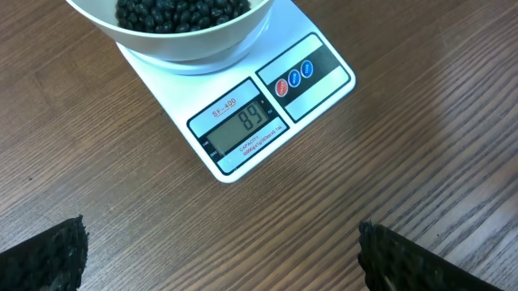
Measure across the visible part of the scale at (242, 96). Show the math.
Actual span ≈ 15.0 cm
Opposite edges: (171, 117), (303, 14)
Span in pixels = sqrt((303 - 171)^2 + (117 - 14)^2) = 167 px
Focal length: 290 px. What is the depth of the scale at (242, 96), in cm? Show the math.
Distance = focal length * actual span / span in pixels = 290 * 15.0 / 167 = 26.0 cm
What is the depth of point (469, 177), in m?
0.255
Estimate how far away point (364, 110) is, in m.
0.268
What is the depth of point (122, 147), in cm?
25.5
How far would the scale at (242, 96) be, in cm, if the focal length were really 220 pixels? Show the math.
Distance = focal length * actual span / span in pixels = 220 * 15.0 / 167 = 19.8 cm
